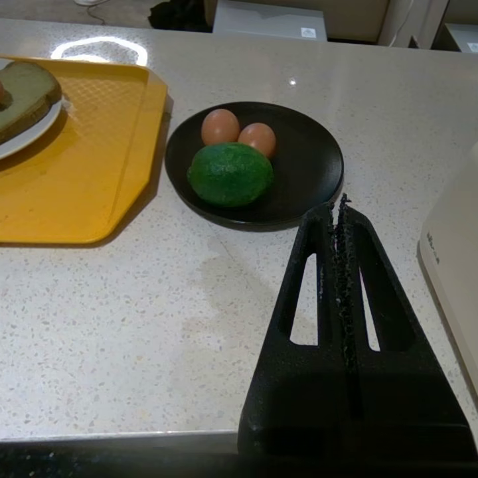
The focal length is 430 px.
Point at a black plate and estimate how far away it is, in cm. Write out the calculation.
Location: (307, 160)
Edge pixels: (165, 161), (343, 166)
Apparent size = sqrt((343 - 165)^2 + (166 - 161)^2) = 178 px
Physical size: about 20.0 cm
Distance from the camera = focal length * physical size / apparent size = 430 * 20.0 / 178 = 48.3 cm
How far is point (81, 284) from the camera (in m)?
0.387
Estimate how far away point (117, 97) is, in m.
0.545
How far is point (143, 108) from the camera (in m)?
0.497
